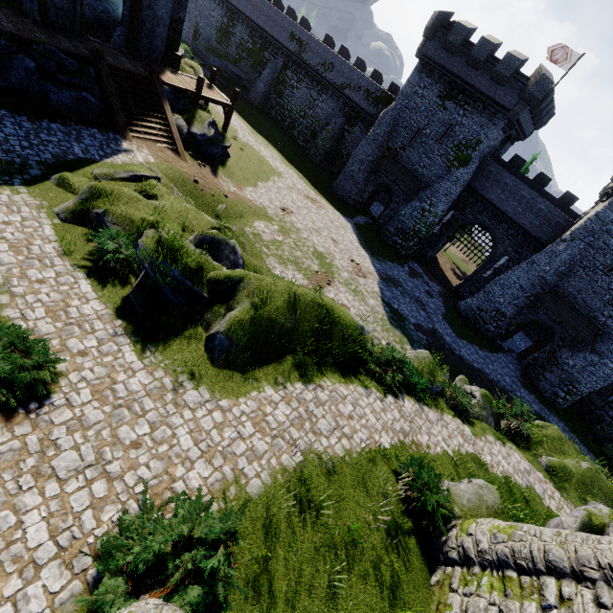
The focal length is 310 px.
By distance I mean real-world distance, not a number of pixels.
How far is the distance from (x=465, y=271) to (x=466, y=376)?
23664 millimetres

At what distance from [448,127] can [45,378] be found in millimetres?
33298

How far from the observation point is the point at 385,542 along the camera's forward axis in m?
7.88

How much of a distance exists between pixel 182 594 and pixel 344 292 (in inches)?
690

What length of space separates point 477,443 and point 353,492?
8.44 metres

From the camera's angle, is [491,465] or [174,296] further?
[491,465]

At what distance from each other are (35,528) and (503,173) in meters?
36.4

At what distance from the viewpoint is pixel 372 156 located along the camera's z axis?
3212 centimetres

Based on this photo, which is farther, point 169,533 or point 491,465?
point 491,465

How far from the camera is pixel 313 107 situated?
128ft

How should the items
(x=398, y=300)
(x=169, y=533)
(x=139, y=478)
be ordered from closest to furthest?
(x=169, y=533)
(x=139, y=478)
(x=398, y=300)

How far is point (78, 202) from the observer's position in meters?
10.9

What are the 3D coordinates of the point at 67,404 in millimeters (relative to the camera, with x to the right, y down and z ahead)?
(-5272, 2166, 6762)

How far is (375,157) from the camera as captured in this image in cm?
3216

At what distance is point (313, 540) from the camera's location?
23.2ft

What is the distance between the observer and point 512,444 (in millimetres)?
15594

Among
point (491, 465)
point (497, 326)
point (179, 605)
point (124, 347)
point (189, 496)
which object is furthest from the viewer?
point (497, 326)

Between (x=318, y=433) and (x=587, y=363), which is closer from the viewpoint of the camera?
(x=318, y=433)

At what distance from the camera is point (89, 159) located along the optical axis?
544 inches

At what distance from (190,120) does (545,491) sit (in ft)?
93.5

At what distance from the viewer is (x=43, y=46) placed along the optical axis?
14195mm

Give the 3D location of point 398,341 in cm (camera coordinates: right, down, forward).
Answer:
(608, 230, 2017)

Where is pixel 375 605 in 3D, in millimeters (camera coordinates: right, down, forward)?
(1551, 6683, 6844)
